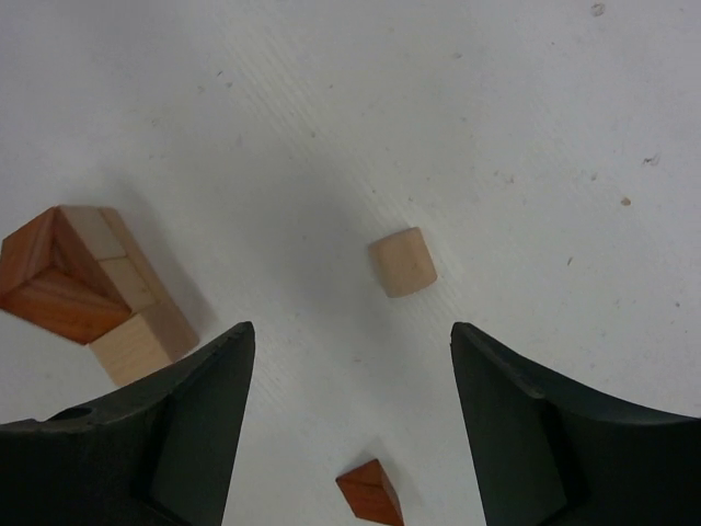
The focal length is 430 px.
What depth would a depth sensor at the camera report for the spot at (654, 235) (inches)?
Approx. 9.6in
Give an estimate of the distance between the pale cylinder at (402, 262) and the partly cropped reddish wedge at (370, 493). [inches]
Approx. 5.3in
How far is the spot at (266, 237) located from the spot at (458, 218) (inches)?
Approx. 4.2in
